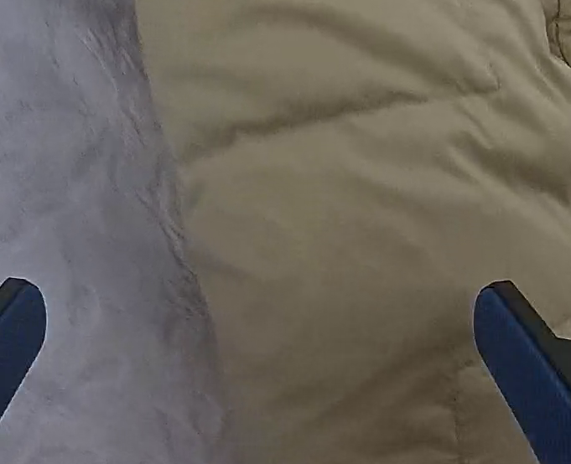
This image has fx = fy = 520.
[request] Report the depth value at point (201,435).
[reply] About 194 mm from the camera.
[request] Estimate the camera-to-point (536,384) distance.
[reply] Depth: 83 mm.
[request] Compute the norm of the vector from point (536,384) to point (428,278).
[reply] Around 41 mm.
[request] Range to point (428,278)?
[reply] The camera is 119 mm from point (428,278).
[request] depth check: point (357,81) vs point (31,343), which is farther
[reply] That's point (357,81).
